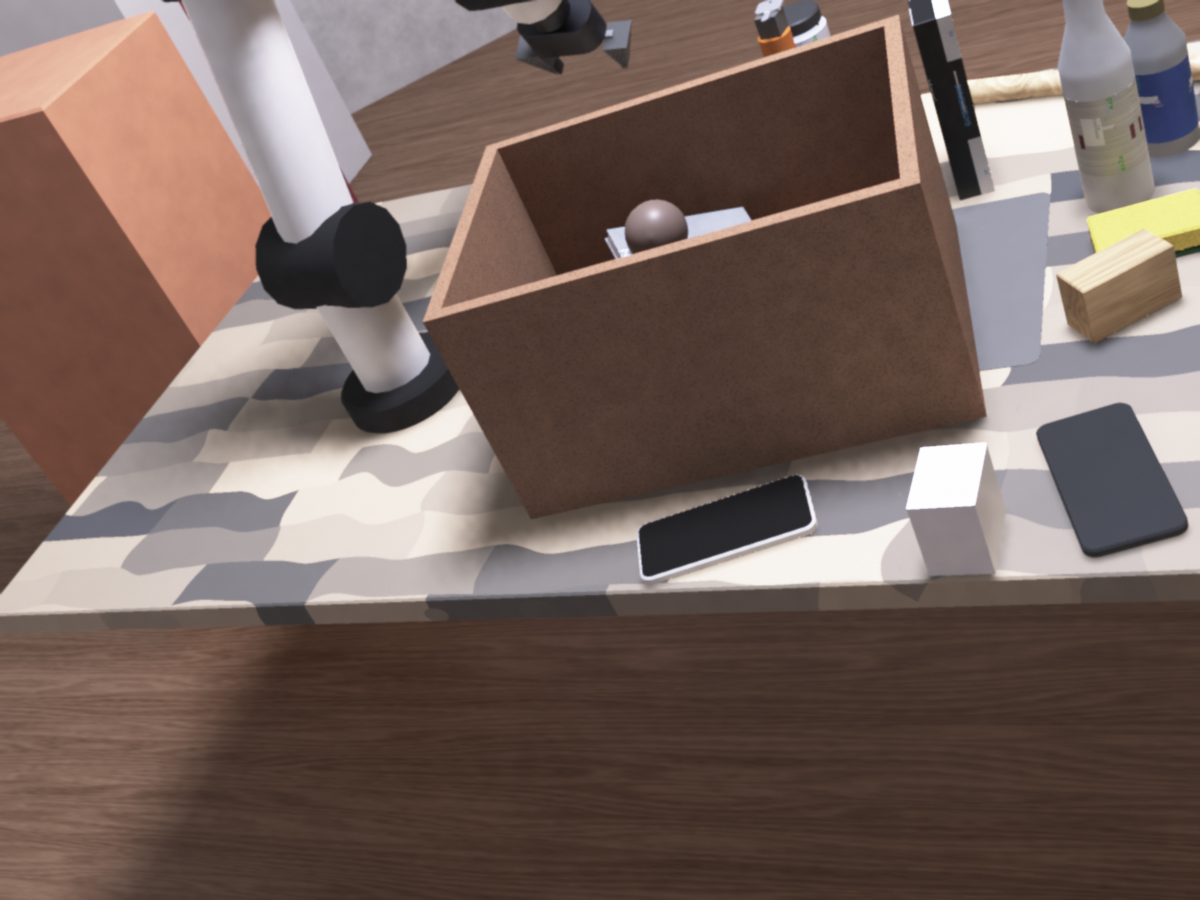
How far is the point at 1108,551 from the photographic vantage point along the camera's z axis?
981 millimetres

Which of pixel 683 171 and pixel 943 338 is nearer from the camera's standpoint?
pixel 943 338

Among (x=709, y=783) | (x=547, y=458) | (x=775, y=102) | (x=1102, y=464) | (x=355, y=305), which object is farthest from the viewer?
(x=709, y=783)

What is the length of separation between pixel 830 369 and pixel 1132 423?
228 millimetres

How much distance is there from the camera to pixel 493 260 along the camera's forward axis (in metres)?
1.285

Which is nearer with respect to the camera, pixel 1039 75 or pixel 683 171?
pixel 683 171

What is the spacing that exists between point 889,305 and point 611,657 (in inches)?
41.19

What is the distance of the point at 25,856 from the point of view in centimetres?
218.3

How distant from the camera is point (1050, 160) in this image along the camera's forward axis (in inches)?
55.00

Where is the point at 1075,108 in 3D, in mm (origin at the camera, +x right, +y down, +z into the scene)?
(412, -296, 1240)

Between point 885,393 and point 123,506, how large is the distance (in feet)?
2.859

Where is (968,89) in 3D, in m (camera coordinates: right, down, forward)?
(0.342, -0.335, 1.330)

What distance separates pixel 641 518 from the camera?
1210 mm

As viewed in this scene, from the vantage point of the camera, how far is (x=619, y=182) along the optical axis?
1.368 meters

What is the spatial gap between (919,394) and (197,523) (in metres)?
0.764

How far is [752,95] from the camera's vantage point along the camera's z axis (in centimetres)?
129.7

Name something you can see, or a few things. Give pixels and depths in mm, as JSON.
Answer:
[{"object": "block", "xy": [957, 510], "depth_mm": 982}]

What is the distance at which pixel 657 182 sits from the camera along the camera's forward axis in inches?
53.70
